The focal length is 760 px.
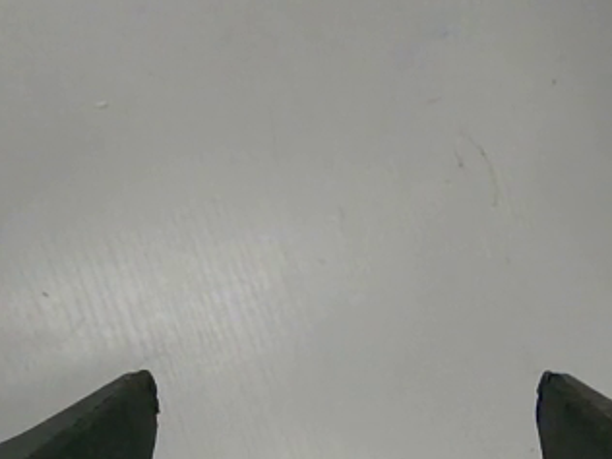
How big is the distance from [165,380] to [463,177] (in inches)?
7.40

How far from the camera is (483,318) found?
399mm

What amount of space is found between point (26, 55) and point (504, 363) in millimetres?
274

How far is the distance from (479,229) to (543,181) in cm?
5.5

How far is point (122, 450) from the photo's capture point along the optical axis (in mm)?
128

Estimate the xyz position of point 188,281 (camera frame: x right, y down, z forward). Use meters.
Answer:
(-0.051, 0.023, 0.336)

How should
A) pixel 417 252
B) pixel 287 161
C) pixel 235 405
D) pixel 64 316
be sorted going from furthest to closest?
pixel 417 252 > pixel 287 161 > pixel 235 405 > pixel 64 316

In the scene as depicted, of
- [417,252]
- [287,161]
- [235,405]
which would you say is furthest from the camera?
[417,252]

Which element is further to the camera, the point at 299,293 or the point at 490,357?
the point at 490,357

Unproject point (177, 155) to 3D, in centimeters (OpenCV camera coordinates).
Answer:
(-5.6, -3.1, 34.1)

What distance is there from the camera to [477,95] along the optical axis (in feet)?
1.357

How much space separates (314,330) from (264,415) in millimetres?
46

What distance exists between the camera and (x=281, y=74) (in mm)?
367

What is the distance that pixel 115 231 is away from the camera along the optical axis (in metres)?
0.326

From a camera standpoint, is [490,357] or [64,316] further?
[490,357]

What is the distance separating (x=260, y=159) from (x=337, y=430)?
13.3 centimetres

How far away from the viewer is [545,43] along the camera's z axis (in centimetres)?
43.9

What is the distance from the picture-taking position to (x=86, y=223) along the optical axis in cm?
32.1

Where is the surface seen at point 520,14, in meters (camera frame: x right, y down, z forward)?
(0.121, -0.120, 0.433)

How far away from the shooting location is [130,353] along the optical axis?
0.322 metres

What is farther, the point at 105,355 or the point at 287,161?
the point at 287,161

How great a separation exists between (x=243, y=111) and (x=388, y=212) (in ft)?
0.286

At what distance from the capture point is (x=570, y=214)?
0.433 m
